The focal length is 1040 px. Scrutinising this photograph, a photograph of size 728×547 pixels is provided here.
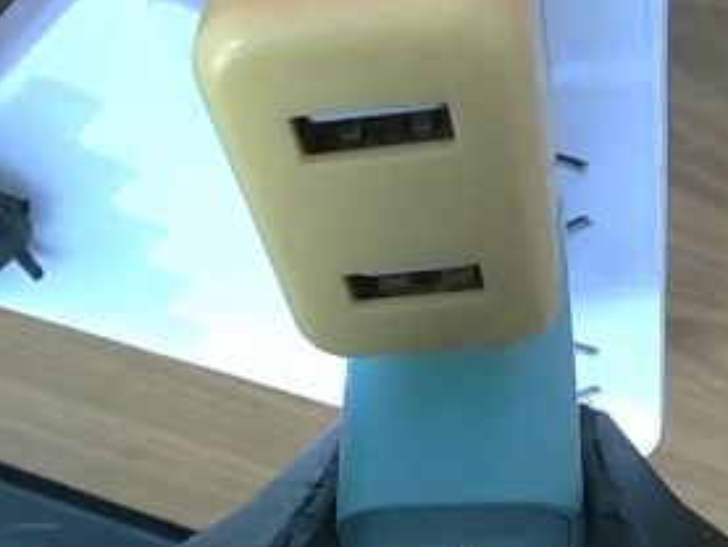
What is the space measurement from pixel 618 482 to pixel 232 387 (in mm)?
174

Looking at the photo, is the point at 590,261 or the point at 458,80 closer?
the point at 458,80

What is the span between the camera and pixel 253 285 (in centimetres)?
17.1

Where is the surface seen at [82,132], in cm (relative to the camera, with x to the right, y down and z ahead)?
(-3.8, -1.9, 15.0)

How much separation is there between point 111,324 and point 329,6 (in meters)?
0.116

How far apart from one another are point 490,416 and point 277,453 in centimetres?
18.5

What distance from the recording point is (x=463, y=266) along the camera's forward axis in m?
0.101

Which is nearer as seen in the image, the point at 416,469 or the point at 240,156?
the point at 240,156

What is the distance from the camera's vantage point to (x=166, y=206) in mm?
159

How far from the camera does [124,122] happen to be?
14.7cm

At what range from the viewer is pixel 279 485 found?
11.2cm

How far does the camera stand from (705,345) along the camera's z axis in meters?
0.214

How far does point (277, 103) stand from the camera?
8.4 centimetres

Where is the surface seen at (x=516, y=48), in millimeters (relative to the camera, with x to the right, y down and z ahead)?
(12, -17, 80)

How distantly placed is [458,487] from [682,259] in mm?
102

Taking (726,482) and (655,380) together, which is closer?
(655,380)

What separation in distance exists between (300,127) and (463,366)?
4.2 cm

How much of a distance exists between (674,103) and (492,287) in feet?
0.283

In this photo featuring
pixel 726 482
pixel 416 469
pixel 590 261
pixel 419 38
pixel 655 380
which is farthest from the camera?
pixel 726 482

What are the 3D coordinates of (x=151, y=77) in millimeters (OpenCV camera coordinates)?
(-27, -25, 140)

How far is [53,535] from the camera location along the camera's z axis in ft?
1.211

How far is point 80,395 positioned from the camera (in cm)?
29.4

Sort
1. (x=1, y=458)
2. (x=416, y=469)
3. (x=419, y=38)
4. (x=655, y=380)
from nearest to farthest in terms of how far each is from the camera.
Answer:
(x=419, y=38) < (x=416, y=469) < (x=655, y=380) < (x=1, y=458)
